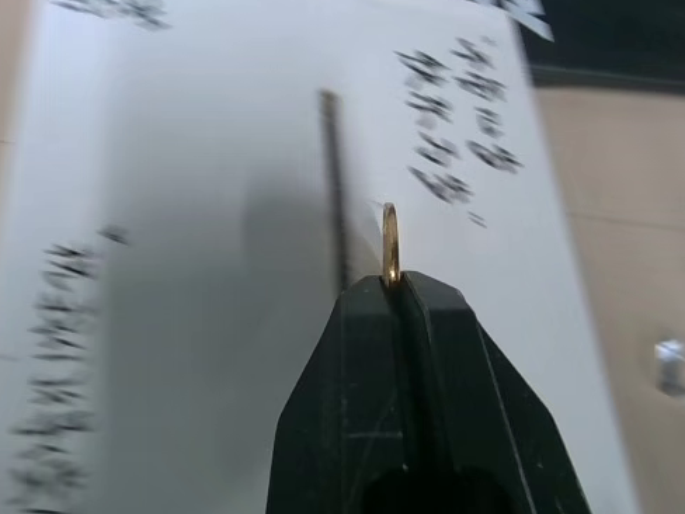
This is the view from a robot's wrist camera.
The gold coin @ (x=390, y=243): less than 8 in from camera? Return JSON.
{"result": true}
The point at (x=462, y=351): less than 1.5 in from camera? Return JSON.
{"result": false}
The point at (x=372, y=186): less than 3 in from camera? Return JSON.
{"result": false}
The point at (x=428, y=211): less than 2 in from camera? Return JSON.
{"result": false}
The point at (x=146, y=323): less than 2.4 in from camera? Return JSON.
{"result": false}
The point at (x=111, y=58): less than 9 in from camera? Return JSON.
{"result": true}
